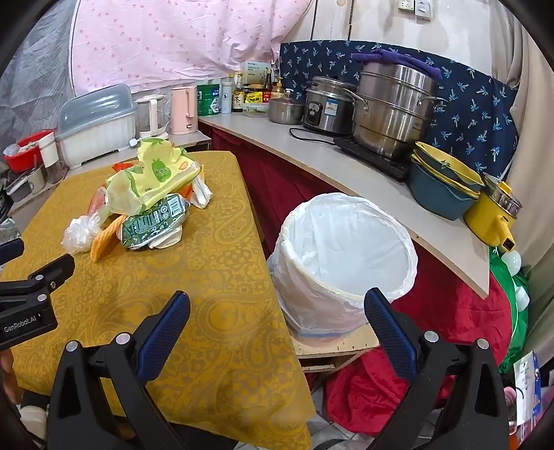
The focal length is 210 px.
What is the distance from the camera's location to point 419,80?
1.281 feet

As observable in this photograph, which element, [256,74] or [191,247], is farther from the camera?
[256,74]

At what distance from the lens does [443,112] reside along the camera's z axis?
597 mm

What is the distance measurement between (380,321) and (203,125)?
1.170 metres

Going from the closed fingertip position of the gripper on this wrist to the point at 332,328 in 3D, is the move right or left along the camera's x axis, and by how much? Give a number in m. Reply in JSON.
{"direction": "right", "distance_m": 0.088}

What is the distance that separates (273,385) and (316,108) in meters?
0.917

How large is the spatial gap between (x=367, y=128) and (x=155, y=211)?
619 millimetres

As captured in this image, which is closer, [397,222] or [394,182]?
[397,222]

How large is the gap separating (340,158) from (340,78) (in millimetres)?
632

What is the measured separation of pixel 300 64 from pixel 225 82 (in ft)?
1.579

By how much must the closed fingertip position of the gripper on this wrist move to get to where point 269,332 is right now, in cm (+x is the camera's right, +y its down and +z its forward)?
(-1.2, 8.1, 10.5)

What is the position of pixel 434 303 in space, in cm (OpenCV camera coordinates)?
(42.5, 19.2, 44.8)

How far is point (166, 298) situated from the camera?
246 millimetres

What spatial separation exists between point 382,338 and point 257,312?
19.3cm

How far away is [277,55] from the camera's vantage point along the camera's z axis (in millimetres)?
1083

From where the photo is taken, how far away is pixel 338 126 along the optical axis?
2.640 feet

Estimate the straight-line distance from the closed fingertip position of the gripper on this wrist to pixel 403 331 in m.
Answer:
0.078

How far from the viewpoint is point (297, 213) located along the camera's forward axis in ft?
1.267

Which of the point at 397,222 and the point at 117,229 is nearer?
the point at 117,229

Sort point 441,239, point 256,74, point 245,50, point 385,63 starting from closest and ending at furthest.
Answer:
1. point 441,239
2. point 385,63
3. point 245,50
4. point 256,74

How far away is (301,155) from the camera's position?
0.600m

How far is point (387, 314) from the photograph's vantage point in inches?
3.16

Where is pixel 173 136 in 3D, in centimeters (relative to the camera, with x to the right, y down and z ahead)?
(-50.1, -45.6, 86.1)

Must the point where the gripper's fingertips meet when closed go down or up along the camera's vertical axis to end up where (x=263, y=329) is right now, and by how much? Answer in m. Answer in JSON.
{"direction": "down", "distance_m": 0.078}

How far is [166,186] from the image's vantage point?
311 mm

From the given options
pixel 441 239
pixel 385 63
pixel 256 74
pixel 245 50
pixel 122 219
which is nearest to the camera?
pixel 122 219

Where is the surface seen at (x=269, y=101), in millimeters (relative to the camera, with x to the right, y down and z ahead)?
(-45, -634, 903)
